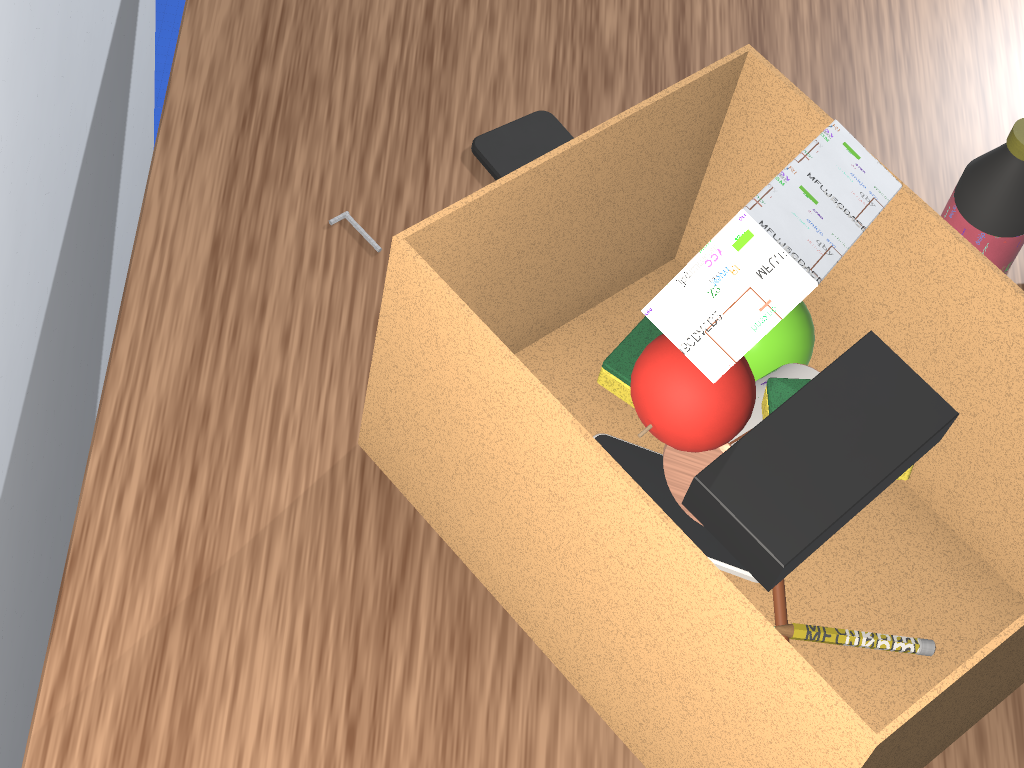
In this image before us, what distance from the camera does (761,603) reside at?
1294 mm

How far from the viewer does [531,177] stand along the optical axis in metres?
1.200

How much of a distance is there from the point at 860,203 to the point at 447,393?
0.272 metres

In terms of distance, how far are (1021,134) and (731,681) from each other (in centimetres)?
47.2

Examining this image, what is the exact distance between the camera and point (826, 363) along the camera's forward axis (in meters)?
1.375

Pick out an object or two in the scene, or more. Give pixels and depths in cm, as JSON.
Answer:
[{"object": "box", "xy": [818, 459], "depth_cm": 112.1}, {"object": "pencil", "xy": [858, 639], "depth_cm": 127.1}]

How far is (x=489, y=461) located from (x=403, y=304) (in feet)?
0.355

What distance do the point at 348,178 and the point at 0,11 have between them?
418 mm

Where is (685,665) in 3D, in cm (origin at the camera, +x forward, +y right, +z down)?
(111.4, 9.9, 16.0)

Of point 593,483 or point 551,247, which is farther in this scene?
point 551,247

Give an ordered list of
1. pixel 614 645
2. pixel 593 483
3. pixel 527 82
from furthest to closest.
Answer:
pixel 527 82 → pixel 614 645 → pixel 593 483

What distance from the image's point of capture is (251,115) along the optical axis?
4.843 ft

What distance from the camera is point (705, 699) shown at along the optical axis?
1115mm

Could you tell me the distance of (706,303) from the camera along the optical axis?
1102 mm

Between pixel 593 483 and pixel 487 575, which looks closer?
pixel 593 483

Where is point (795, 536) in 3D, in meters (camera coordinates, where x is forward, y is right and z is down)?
(1.097, 0.159, 0.086)

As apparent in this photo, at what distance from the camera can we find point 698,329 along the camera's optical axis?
1111 mm

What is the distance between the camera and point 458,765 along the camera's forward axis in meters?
1.196
